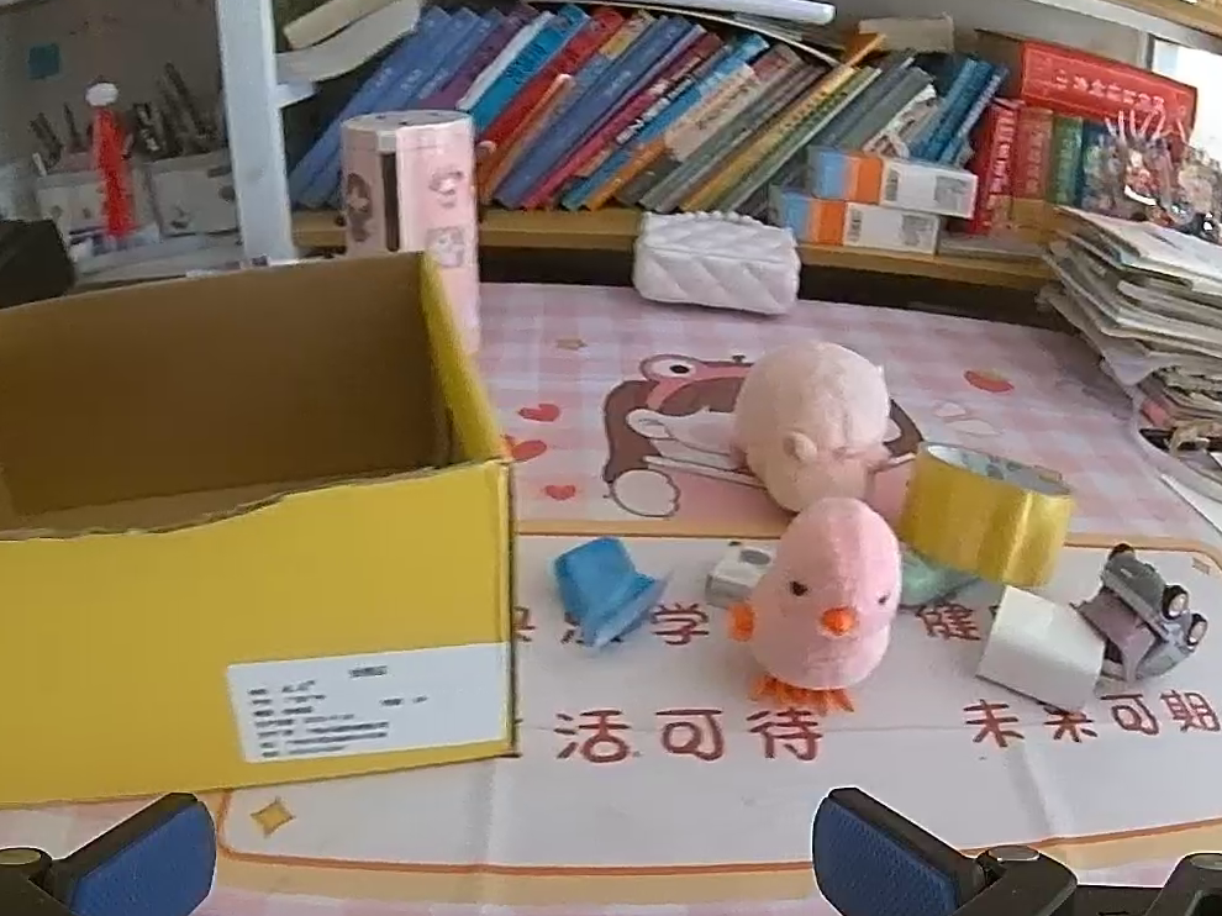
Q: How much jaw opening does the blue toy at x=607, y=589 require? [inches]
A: around 1.5 in
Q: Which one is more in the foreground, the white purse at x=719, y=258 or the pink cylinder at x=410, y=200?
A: the pink cylinder
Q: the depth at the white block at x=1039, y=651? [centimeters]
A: around 32.5 cm
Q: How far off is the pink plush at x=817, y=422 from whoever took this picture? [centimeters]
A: around 40.1 cm
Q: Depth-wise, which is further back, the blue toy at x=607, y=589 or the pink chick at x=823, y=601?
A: the blue toy
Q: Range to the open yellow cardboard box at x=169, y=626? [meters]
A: around 0.257 m
